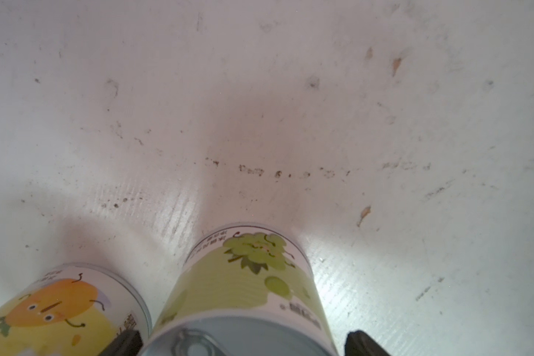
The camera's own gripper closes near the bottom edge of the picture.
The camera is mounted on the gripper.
- For the yellow-label can at 52,313, what's the left/right correction for the gripper? A rough figure will do.
- The left-right offset of the yellow-label can at 52,313 with respect to the end effector is 8 centimetres left.
- From this vantage point, how far off is the yellow-label can at 52,313? A rough figure will do.
- The z-distance from the camera to the yellow-label can at 52,313 is 11 centimetres.
